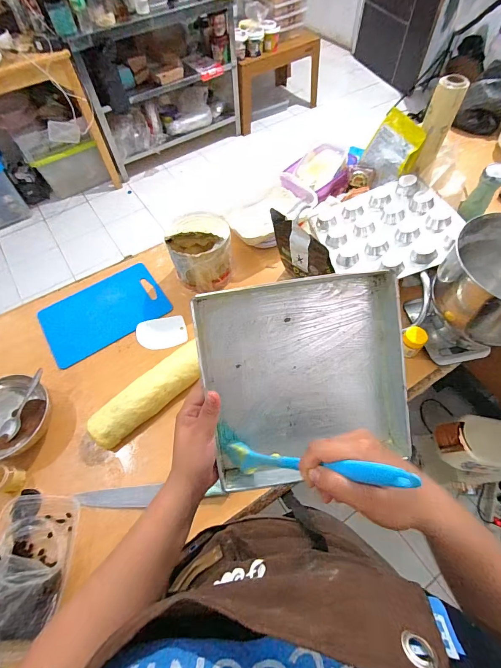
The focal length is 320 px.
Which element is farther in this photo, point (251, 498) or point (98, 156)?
point (98, 156)

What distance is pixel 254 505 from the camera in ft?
1.926

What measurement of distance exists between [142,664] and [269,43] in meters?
2.815

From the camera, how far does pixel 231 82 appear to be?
2.112 meters

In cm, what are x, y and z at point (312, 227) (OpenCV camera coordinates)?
(17.3, -29.5, 89.4)

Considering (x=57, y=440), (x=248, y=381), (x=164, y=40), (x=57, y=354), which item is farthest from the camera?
(x=164, y=40)

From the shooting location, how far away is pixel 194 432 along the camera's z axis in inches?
14.04

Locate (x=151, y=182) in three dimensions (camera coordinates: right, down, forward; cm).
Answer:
(-68.6, -104.5, 222.1)

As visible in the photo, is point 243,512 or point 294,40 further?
point 294,40

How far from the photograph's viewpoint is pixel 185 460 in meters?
0.352

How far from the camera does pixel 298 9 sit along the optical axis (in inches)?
79.21

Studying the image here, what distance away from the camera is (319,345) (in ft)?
1.312

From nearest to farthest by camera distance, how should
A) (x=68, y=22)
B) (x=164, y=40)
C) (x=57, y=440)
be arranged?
(x=57, y=440)
(x=68, y=22)
(x=164, y=40)

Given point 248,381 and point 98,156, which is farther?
point 98,156

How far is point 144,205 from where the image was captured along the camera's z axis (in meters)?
2.189

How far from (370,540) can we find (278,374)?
16.64 inches

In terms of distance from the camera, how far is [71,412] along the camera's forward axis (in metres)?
0.692

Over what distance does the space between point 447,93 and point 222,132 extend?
1950mm

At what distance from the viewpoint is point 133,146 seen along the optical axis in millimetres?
2060

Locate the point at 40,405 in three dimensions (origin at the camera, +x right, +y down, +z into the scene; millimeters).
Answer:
(-438, 150, 671)

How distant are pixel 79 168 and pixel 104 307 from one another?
1684mm

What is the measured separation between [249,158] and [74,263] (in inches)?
59.65

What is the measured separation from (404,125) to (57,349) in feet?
3.411
